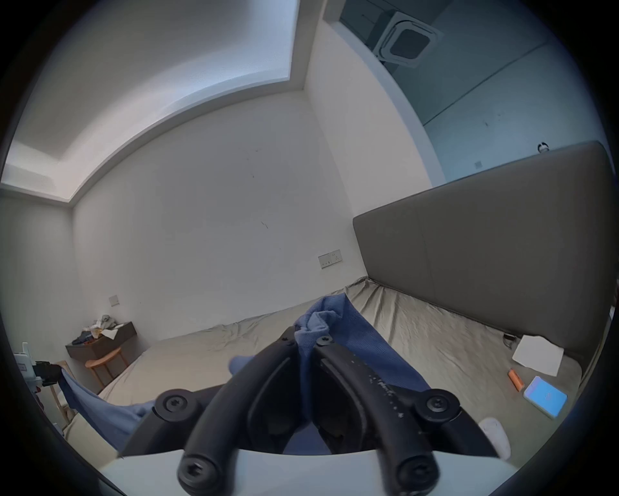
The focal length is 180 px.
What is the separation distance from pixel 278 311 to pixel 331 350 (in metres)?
1.348

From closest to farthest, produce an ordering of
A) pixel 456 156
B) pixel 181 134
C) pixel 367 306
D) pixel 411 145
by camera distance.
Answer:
pixel 411 145
pixel 367 306
pixel 181 134
pixel 456 156

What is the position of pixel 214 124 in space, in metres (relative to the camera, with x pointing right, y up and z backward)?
(-0.852, 1.104, -1.252)

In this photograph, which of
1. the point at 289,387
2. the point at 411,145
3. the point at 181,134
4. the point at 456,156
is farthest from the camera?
the point at 456,156

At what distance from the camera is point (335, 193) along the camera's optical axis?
4.638 ft

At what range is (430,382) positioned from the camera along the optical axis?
0.345 meters

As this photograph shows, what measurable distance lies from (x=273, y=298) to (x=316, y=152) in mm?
1224

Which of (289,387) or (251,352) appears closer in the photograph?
(289,387)

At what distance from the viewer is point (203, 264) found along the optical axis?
49.76 inches

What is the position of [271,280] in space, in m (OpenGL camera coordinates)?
(-0.285, -0.245, -1.349)

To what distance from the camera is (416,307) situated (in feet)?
2.480

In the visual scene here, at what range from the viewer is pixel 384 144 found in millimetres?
781

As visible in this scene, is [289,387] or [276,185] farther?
[276,185]

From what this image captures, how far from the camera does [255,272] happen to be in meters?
1.329

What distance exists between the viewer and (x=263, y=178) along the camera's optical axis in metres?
1.329

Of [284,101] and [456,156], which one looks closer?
[284,101]

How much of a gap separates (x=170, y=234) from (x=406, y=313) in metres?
1.708

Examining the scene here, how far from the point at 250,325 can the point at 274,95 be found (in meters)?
2.003

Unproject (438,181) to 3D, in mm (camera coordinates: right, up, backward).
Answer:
(543, 280, -614)

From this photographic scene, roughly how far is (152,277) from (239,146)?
134.3cm

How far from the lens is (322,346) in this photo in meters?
0.082

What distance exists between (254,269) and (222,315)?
18.57 inches

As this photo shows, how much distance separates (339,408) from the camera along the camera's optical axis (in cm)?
6.1
